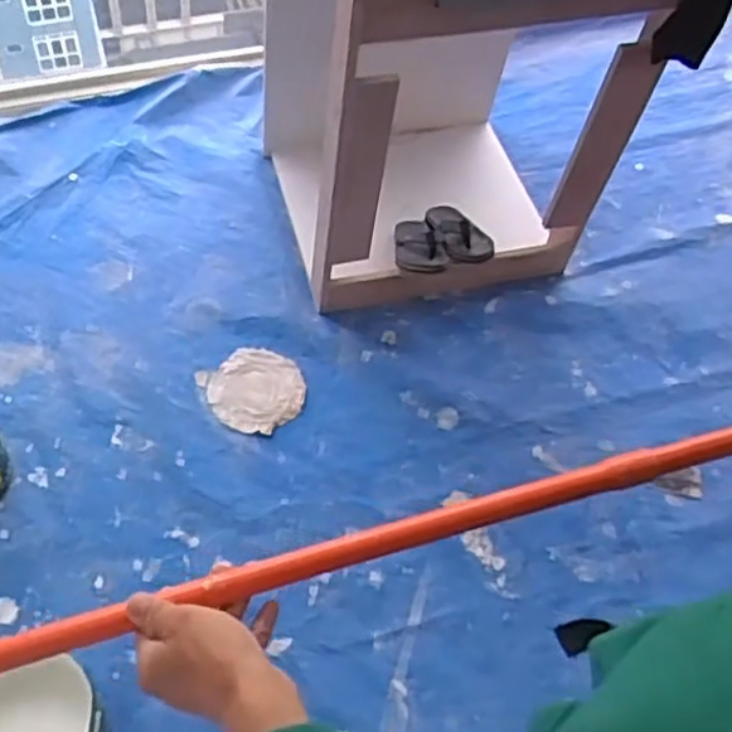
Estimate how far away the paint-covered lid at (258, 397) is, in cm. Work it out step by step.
Endpoints: (199, 389), (307, 389)
Actual size ≈ 21.0 cm
Apparent size = 307 - 199 = 108 px
Focal length ≈ 810 px
Distance = focal length × actual size / apparent size = 810 × 21.0 / 108 = 157.5 cm
